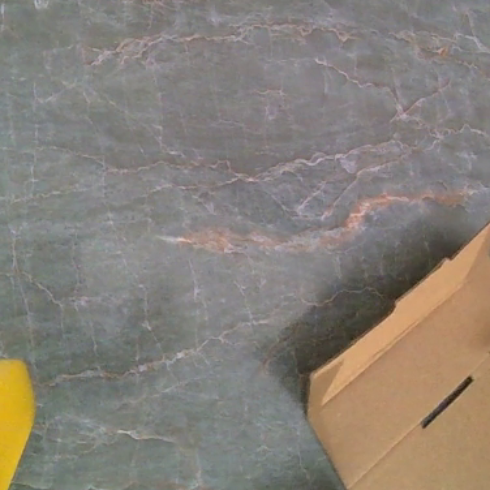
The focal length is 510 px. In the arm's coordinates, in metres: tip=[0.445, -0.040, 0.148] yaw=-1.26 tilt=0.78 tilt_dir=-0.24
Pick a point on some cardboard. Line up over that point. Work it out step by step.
Cardboard: at (421, 408)
Going straight down, the gripper lands at: (138, 322)
Gap right in the picture ≈ 0.142 m
Gap up in the picture ≈ -0.049 m
Picture right, in the arm's axes = (cos(yaw), sin(yaw)) = (cos(-1.26), sin(-1.26)) = (0.306, -0.952)
Picture up, in the arm's axes = (-sin(yaw), cos(yaw)) = (0.952, 0.306)
Move = gap right · picture right + gap up · picture up = 0.142 · (0.306, -0.952) + (-0.049) · (0.952, 0.306) = (-0.003, -0.150) m
Goal = tip + move = (0.445, -0.040) + (-0.003, -0.150) = (0.442, -0.190) m
Distance to move = √((-0.003)² + (-0.150)²) = 0.150 m
Lined up before moving (within 0.02 m)? 0.150 ≥ 0.02, so no
